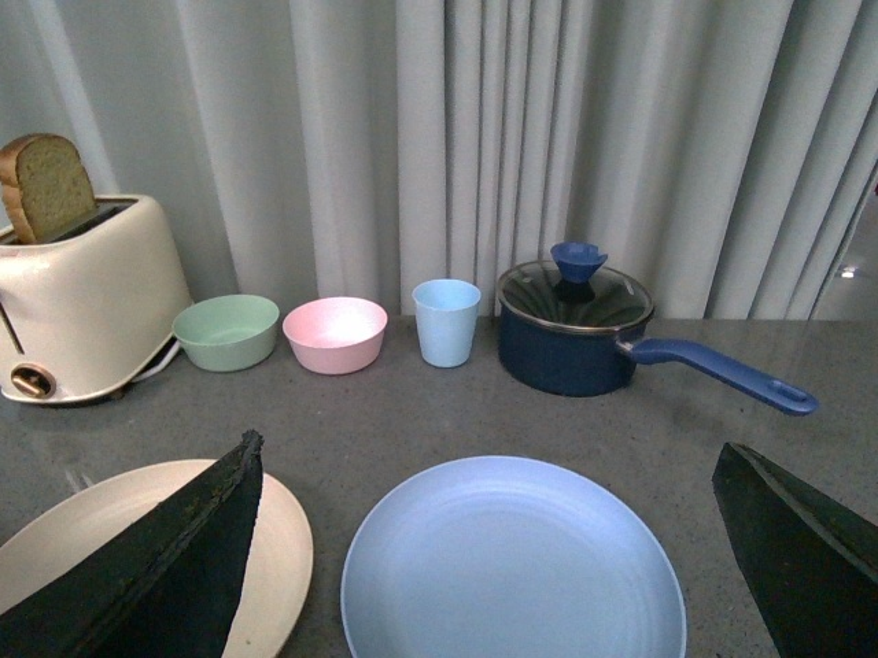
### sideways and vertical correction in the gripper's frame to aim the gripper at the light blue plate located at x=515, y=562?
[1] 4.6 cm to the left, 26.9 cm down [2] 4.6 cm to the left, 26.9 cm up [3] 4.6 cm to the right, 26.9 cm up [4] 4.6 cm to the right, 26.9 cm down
[4] 4.6 cm to the right, 26.9 cm down

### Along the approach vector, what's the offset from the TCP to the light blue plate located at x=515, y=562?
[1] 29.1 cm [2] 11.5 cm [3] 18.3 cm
[3] 18.3 cm

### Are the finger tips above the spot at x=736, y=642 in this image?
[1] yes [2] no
[1] yes

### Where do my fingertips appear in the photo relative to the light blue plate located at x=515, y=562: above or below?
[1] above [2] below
[1] above

